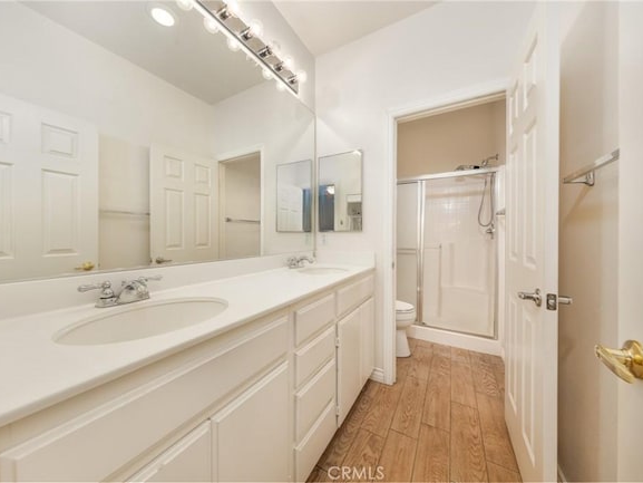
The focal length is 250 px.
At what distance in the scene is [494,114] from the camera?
2.57 m

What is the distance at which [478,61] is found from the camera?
153 centimetres

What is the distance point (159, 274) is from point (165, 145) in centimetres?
57

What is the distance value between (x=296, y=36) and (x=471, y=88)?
131 centimetres

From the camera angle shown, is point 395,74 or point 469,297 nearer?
point 395,74

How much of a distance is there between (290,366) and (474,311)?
237 cm

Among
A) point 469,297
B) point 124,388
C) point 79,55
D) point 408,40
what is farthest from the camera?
point 469,297

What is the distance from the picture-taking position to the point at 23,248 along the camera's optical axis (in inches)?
26.9

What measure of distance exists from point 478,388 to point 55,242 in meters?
2.39

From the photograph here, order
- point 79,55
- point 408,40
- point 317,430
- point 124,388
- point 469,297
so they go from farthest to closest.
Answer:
point 469,297, point 408,40, point 317,430, point 79,55, point 124,388

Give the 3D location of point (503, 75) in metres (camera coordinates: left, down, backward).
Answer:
(-1.03, -0.95, -1.47)

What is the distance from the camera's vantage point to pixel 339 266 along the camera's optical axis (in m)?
1.84

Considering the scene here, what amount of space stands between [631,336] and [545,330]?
45 centimetres

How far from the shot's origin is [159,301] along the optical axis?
86 centimetres

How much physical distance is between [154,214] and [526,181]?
1.55 metres

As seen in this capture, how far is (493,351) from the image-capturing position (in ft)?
7.41

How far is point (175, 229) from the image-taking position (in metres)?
1.09

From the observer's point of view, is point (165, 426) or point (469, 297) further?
point (469, 297)

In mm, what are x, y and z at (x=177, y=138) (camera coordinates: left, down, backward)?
(674, -477, -1105)

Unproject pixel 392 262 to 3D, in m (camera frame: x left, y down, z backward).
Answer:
(-0.50, 0.15, -1.79)

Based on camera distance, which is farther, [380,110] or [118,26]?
[380,110]

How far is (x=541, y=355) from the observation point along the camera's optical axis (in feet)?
2.84

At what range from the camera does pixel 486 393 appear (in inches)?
67.2
